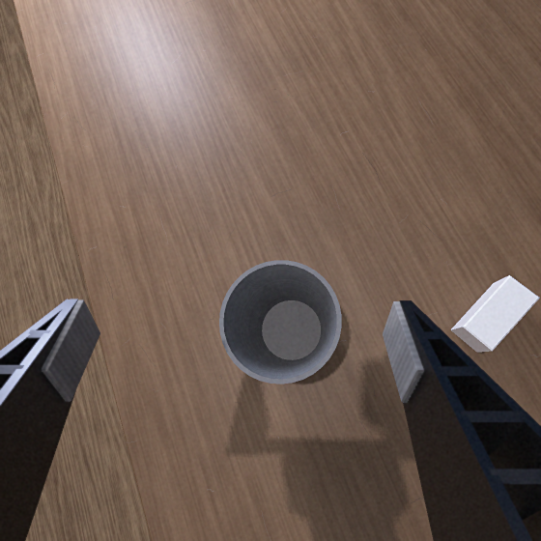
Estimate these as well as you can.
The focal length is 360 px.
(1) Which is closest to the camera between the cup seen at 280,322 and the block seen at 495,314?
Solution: The block is nearer the lens.
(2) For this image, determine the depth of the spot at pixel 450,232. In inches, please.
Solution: 12.2 inches from the camera.
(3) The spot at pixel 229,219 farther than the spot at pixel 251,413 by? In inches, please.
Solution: Around 1.9 inches deeper.
